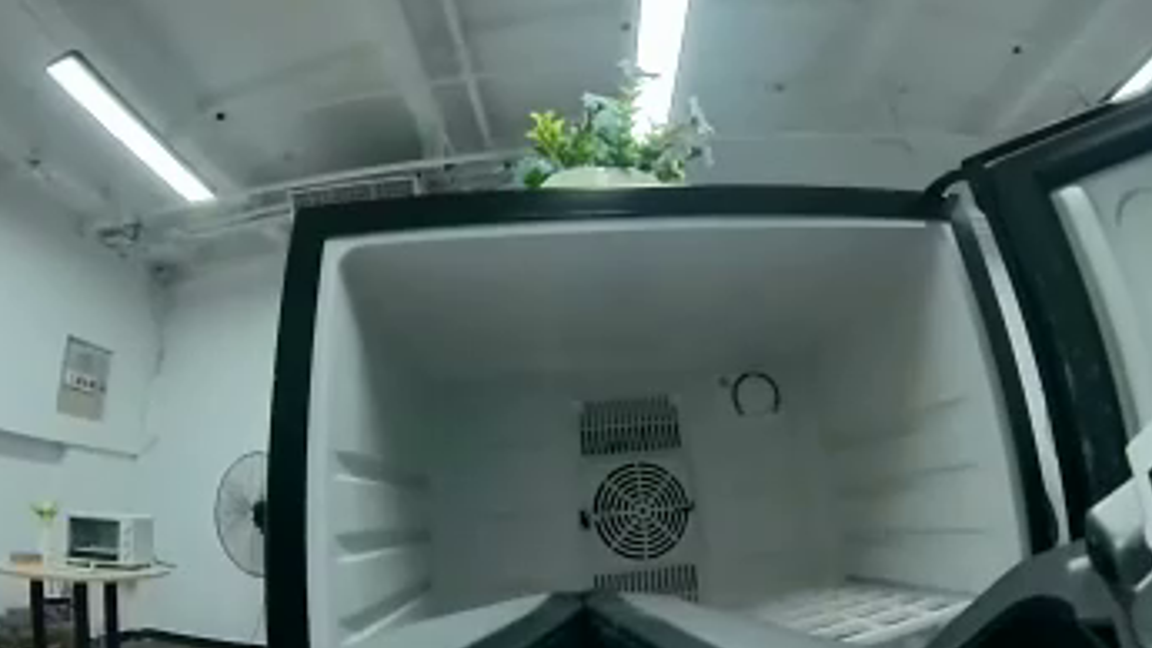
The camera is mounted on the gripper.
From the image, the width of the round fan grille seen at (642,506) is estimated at 8.3 cm.
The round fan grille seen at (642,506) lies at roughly 41.5 cm from the camera.
